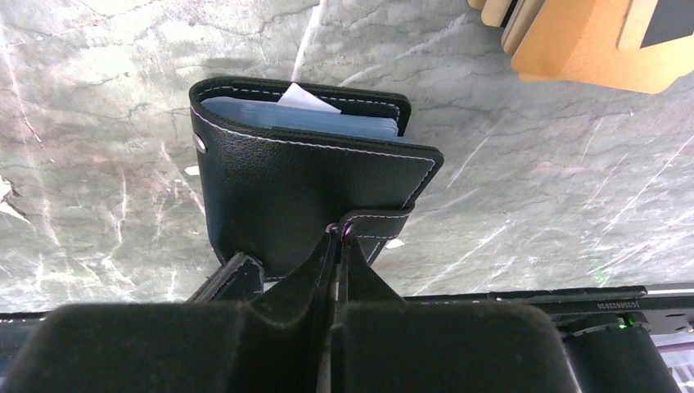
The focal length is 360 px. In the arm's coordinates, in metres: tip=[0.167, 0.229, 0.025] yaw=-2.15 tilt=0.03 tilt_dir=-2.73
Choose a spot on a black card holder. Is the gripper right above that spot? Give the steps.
Black card holder: pixel (292, 180)
Where the gripper would land: (339, 202)
Offset right in the image ≈ -0.015 m
Offset up in the image ≈ 0.037 m
Image right, in the arm's axes = (cos(yaw), sin(yaw)) = (cos(-2.15), sin(-2.15)) = (-0.547, -0.837)
Image up, in the arm's axes = (-sin(yaw), cos(yaw)) = (0.837, -0.547)
Move = offset right · image right + offset up · image up = -0.015 · (-0.547, -0.837) + 0.037 · (0.837, -0.547) = (0.039, -0.008) m
Goal = tip + move = (0.167, 0.229) + (0.039, -0.008) = (0.206, 0.221) m
Distance to move = √(0.039² + (-0.008)²) = 0.040 m
Lined up (within 0.02 m)? 0.040 ≥ 0.02, so no
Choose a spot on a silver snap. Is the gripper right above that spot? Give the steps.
Silver snap: pixel (200, 146)
Where the gripper would land: (339, 202)
Offset right in the image ≈ -0.041 m
Offset up in the image ≈ 0.051 m
Image right, in the arm's axes = (cos(yaw), sin(yaw)) = (cos(-2.15), sin(-2.15)) = (-0.547, -0.837)
Image up, in the arm's axes = (-sin(yaw), cos(yaw)) = (0.837, -0.547)
Move = offset right · image right + offset up · image up = -0.041 · (-0.547, -0.837) + 0.051 · (0.837, -0.547) = (0.065, 0.006) m
Goal = tip + move = (0.167, 0.229) + (0.065, 0.006) = (0.232, 0.235) m
Distance to move = √(0.065² + 0.006²) = 0.065 m
Lined up (within 0.02 m)? 0.065 ≥ 0.02, so no
